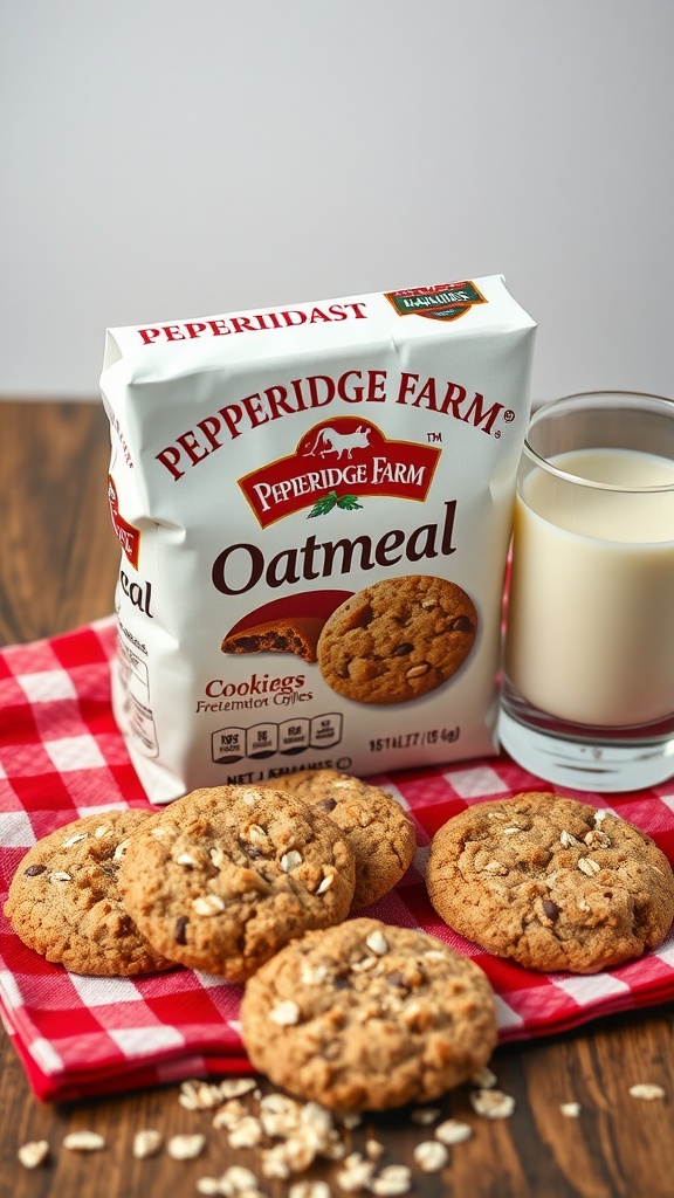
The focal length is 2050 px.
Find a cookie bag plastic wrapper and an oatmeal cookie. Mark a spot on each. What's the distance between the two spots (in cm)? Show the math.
Cookie bag plastic wrapper: at (314, 531), depth ≈ 68.4 cm
Oatmeal cookie: at (369, 1016), depth ≈ 59.7 cm
Offset in the image plane ≈ 14.5 cm
Depth offset = 68.4 − 59.7 = 8.7 cm
Distance = √(offset in the image plane² + depth offset²) = √(14.5² + 8.7²) = 16.9 cm
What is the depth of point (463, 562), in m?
0.71
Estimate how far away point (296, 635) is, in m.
0.70
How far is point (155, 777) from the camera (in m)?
0.72
